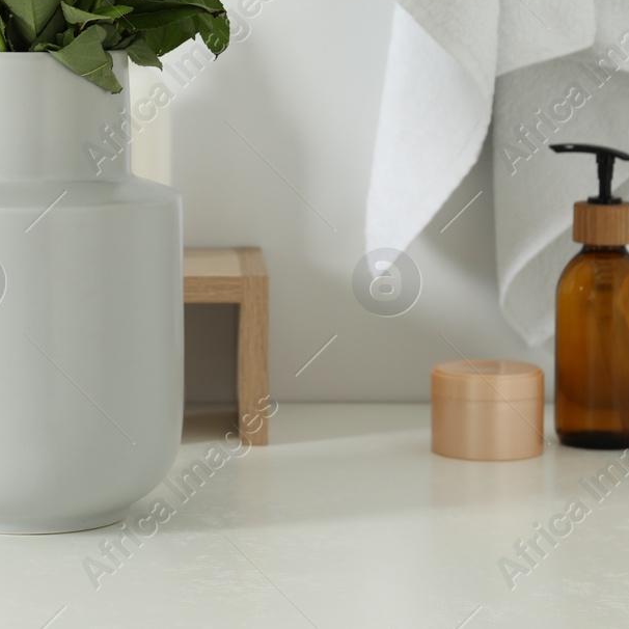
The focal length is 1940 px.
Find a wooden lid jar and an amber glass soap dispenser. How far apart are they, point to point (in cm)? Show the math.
Wooden lid jar: at (487, 410), depth ≈ 110.4 cm
Amber glass soap dispenser: at (603, 324), depth ≈ 113.0 cm
Offset across the image ≈ 8.5 cm
Depth offset = 113.0 - 110.4 = 2.6 cm
Distance = sqrt(offset across the image^2 + depth offset^2) = sqrt(8.5^2 + 2.6^2) = 8.9 cm
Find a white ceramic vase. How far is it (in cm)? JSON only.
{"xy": [27, 305], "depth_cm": 95.8}
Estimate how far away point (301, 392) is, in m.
1.26
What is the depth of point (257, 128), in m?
1.25
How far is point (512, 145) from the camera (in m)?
1.22
